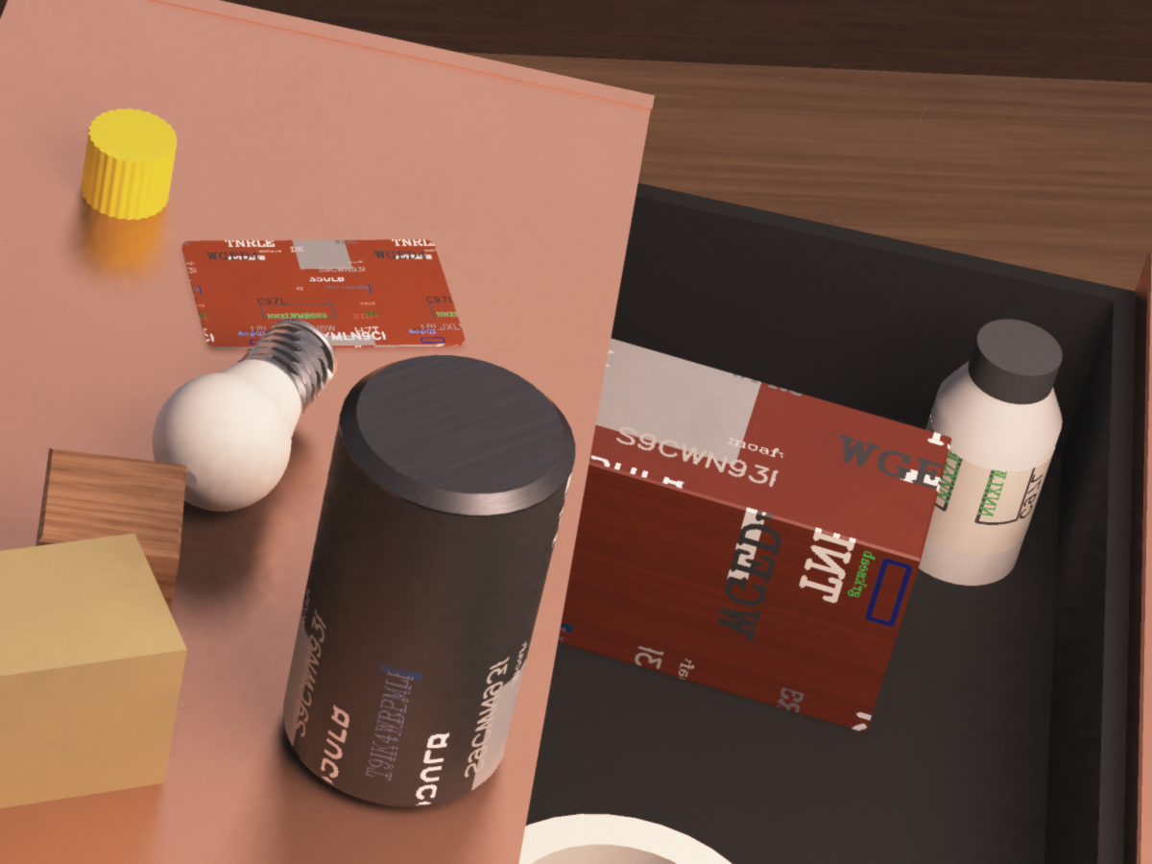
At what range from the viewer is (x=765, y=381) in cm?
157.7

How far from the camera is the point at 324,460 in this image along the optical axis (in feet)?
4.431

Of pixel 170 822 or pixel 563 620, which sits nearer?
pixel 170 822

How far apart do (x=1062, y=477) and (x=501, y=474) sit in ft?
1.450

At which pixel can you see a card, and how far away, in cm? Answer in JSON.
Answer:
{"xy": [323, 291], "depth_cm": 141.2}

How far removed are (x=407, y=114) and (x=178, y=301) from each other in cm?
14.0

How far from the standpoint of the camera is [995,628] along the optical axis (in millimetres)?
1504

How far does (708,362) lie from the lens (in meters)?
1.575

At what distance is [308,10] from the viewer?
3437mm

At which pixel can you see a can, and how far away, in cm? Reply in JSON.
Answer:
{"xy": [426, 579], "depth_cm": 117.9}

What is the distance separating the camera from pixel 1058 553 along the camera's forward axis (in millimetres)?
1537

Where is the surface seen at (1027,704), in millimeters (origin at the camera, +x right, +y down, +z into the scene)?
(155, 93, 1477)

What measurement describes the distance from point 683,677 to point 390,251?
17.4cm

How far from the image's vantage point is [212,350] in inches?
54.36

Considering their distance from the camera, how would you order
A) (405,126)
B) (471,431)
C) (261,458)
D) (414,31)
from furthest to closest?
(414,31) → (405,126) → (261,458) → (471,431)

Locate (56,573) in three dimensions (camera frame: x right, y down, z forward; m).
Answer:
(-0.146, 0.040, 1.212)

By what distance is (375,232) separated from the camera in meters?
1.442

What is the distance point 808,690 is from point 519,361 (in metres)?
0.151

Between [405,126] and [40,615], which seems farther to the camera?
[405,126]
